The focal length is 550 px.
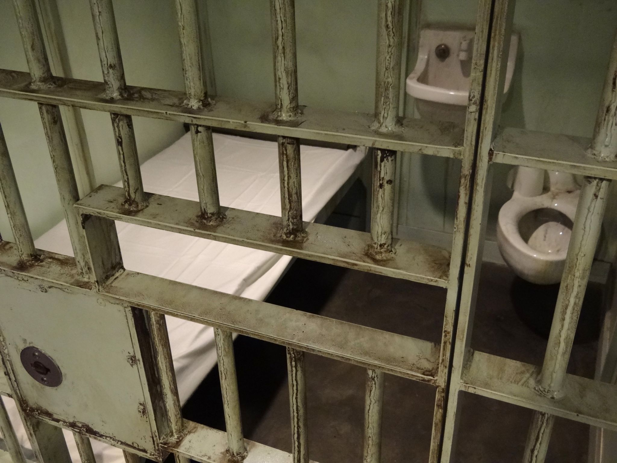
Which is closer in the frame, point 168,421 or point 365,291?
point 168,421

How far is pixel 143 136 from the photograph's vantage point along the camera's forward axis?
2.69 metres

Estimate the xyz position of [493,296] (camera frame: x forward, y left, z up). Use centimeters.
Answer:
(247, -83, -29)

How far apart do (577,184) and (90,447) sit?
6.93 feet

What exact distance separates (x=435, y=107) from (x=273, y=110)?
1.77 metres

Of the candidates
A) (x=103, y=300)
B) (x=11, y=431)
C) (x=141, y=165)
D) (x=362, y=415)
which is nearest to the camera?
(x=103, y=300)

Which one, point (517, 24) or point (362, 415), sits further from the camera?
point (517, 24)

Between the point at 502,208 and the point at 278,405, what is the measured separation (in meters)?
1.18

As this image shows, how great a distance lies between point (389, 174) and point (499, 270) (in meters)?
2.25

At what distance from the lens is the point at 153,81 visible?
9.01 ft

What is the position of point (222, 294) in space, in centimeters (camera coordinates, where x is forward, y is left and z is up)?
(78, 12, -9)

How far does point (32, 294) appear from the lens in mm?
867

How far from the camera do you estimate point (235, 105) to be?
62 cm

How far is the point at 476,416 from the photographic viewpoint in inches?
74.9

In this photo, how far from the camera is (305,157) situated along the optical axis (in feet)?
8.57

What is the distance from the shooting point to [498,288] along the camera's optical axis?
8.27 feet

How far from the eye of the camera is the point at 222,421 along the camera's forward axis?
6.11 ft

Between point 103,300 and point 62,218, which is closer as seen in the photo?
point 103,300

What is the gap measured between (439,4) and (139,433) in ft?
6.95

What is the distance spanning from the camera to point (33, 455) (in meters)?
1.35

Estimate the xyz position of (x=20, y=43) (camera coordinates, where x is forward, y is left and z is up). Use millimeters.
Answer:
(2043, 1075, 702)

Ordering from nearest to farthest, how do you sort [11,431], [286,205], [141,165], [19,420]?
1. [286,205]
2. [11,431]
3. [19,420]
4. [141,165]

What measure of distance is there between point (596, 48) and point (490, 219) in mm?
895
